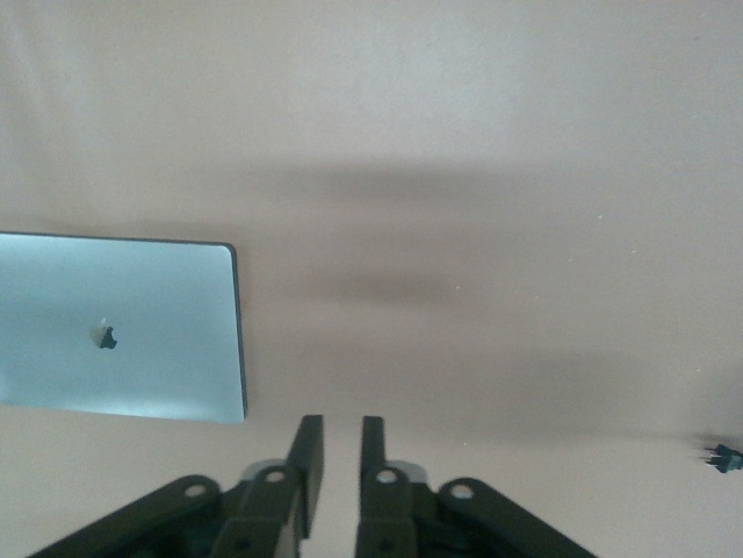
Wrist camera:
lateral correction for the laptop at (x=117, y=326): Left
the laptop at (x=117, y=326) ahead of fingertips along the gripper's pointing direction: 320 millimetres
